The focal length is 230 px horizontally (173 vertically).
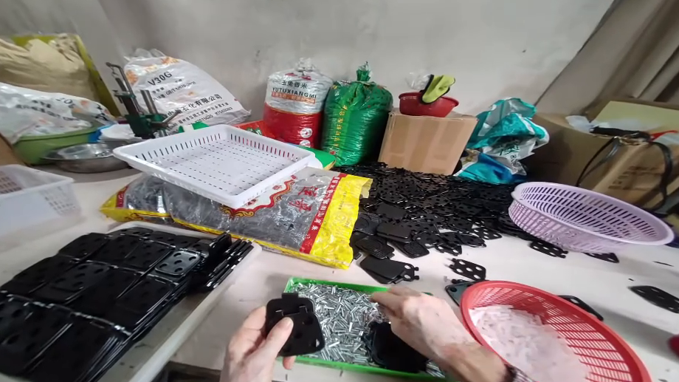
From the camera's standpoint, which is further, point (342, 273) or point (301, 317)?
point (342, 273)

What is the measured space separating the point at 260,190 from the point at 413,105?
751 mm

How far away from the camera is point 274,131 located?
1134mm

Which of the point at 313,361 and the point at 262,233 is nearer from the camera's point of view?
the point at 313,361

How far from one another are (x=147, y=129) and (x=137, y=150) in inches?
19.62

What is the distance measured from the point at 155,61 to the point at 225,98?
0.34 metres

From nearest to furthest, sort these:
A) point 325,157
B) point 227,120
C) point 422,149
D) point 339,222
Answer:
1. point 339,222
2. point 422,149
3. point 325,157
4. point 227,120

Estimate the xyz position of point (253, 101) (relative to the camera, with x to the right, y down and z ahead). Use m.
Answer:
(-0.480, -0.648, 1.325)

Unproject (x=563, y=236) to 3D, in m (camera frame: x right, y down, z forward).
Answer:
(0.543, 0.150, 0.601)

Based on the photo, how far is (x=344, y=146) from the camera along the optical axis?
109.1cm

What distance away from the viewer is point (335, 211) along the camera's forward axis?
516 mm

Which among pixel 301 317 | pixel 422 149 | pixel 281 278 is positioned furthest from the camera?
pixel 422 149

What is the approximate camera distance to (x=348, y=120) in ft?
3.49

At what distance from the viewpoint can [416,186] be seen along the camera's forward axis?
855 mm

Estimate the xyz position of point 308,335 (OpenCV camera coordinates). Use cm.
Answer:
(-3.5, 22.3, 24.9)

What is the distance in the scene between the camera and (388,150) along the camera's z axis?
101.1 cm

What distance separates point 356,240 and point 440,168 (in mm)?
649

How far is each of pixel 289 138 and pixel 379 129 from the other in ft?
1.38

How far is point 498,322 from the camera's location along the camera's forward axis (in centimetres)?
37.0

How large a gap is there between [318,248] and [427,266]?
0.800ft

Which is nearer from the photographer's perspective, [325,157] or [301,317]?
[301,317]

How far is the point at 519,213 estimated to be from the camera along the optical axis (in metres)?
0.67

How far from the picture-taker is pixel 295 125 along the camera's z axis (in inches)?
44.49
